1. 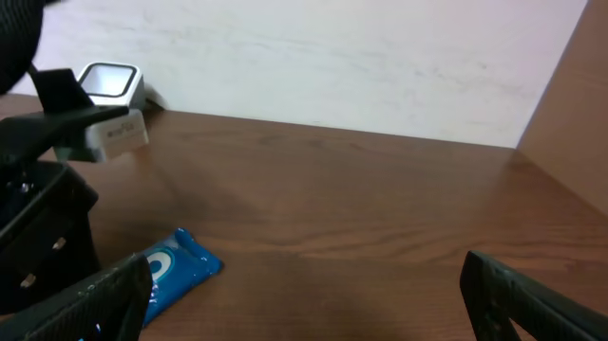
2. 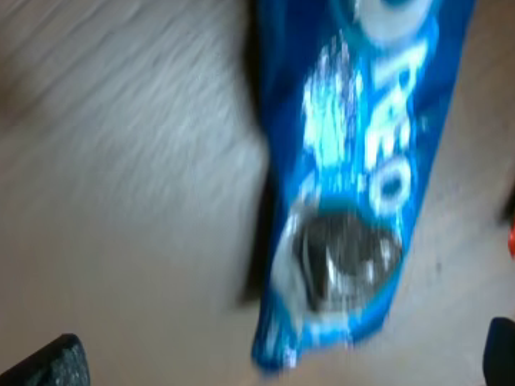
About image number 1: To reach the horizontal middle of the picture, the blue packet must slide right.
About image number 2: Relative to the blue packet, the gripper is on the left.
